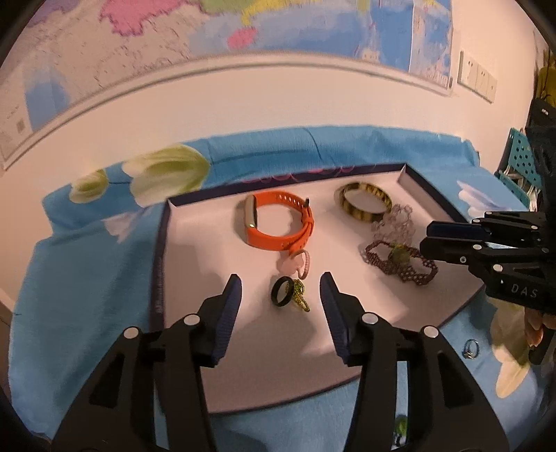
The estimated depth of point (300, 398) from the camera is 0.079 m.
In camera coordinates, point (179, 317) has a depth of 0.133 m.
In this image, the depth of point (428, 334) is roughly 0.061 m.
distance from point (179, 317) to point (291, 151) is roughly 0.239 m
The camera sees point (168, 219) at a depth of 0.181 m.
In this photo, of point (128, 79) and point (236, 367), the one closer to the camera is point (236, 367).
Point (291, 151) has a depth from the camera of 0.280 m.
